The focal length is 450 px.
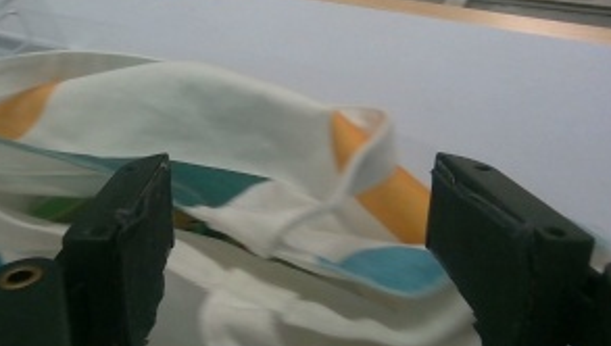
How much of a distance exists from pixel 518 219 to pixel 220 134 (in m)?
0.22

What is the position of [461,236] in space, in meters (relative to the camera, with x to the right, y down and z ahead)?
(0.029, 0.012, 0.088)

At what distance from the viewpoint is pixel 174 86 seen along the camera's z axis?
0.885 ft

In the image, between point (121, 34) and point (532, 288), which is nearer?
point (532, 288)

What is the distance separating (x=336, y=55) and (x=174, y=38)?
163mm

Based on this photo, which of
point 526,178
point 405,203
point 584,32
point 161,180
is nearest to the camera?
point 161,180

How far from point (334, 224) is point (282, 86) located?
172 mm

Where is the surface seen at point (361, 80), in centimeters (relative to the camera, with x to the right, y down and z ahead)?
(4.5, -7.6, 37.6)

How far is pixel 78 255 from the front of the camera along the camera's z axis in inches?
2.56

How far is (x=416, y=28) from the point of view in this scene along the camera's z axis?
0.42 m

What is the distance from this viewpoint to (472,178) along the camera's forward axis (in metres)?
0.09

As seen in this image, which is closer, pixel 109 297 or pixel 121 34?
pixel 109 297

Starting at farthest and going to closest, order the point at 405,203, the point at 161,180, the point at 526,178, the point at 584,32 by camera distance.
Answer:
the point at 584,32 > the point at 526,178 > the point at 405,203 > the point at 161,180

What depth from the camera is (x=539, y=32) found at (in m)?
0.44

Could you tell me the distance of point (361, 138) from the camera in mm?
240

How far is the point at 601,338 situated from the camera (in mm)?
66

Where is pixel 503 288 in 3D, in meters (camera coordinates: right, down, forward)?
(0.031, 0.018, 0.076)

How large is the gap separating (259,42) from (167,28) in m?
0.10

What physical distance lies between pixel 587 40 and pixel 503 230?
43.4 centimetres

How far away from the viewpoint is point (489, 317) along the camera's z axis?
0.08 metres

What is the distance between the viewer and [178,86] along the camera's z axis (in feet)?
0.88
